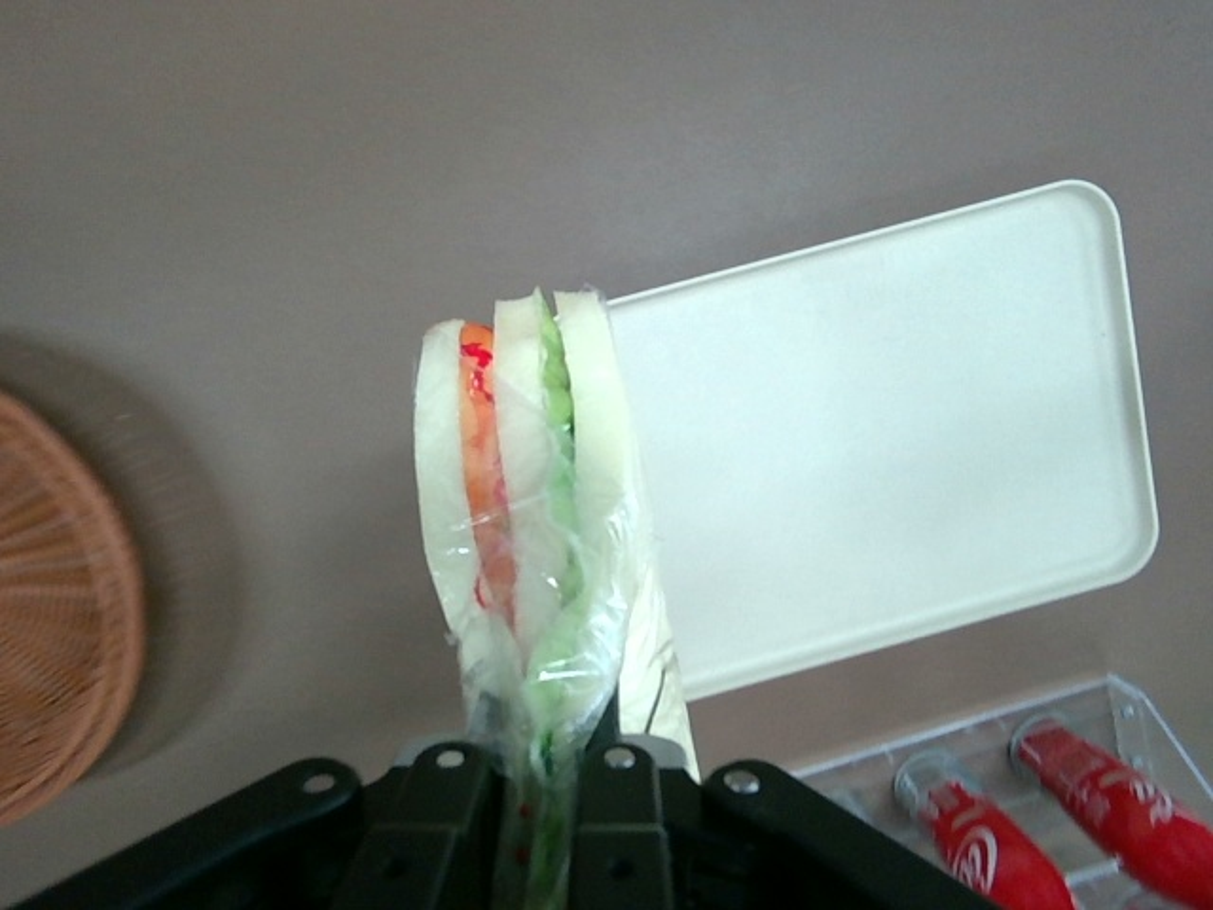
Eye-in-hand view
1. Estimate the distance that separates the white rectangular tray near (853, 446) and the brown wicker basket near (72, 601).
about 19.7 inches
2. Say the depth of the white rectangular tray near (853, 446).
about 18.7 inches
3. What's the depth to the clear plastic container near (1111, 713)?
about 20.3 inches
